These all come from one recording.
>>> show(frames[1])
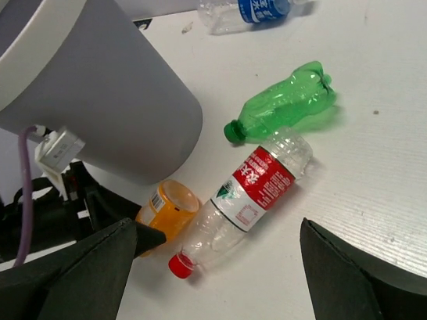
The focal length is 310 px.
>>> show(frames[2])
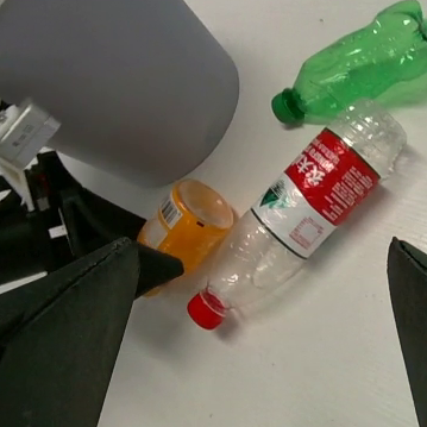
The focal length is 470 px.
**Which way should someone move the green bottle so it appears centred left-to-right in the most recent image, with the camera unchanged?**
left

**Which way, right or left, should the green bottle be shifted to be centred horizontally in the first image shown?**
left

